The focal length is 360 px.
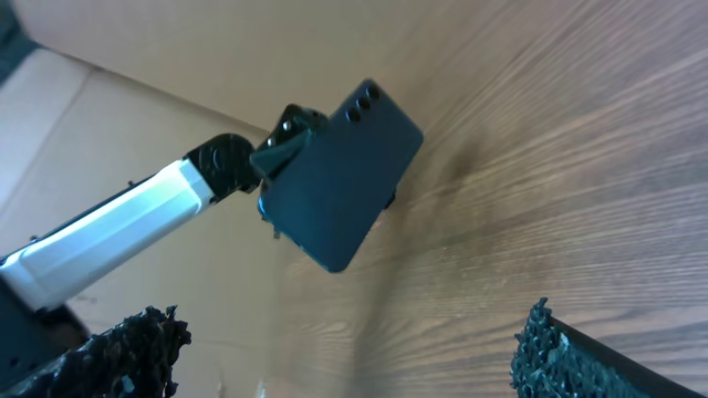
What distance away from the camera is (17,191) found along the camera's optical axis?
847 mm

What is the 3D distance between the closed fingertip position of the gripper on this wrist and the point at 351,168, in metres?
0.18

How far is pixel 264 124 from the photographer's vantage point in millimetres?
1086

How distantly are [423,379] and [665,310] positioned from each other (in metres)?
0.24

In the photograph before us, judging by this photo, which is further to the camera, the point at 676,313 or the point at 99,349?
the point at 676,313

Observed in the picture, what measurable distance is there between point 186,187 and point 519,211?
1.070 ft

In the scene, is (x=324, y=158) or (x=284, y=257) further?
(x=284, y=257)

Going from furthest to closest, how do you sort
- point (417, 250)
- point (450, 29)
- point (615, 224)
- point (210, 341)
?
point (210, 341) → point (450, 29) → point (417, 250) → point (615, 224)

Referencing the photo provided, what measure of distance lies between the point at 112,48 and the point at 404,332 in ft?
3.20

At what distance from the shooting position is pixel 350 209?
25.6 centimetres

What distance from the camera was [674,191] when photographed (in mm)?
228

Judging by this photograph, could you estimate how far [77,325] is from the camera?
362 millimetres

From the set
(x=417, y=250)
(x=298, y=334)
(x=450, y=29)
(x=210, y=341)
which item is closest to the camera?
(x=417, y=250)

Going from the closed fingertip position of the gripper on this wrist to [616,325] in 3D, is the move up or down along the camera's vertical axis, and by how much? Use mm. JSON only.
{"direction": "down", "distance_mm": 50}

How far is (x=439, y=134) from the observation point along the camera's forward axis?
498 millimetres

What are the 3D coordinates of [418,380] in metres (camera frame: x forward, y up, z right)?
(0.393, -0.202, 0.075)

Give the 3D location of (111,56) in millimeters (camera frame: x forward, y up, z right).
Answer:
(932, 369, -628)

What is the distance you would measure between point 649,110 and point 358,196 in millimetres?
218

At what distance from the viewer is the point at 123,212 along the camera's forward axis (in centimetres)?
34.2

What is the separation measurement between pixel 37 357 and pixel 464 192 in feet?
1.41

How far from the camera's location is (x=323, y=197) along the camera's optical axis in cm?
24.7

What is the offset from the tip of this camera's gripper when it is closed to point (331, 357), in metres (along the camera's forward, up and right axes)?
(0.509, -0.235, -0.033)

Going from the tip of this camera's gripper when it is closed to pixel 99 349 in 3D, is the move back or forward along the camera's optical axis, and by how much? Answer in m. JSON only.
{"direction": "back", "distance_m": 0.026}

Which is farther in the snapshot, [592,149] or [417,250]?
[417,250]

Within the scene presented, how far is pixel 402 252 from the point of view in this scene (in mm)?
500

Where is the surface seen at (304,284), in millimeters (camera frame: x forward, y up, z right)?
(831, -202, -107)

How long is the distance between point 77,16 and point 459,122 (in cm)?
91.1
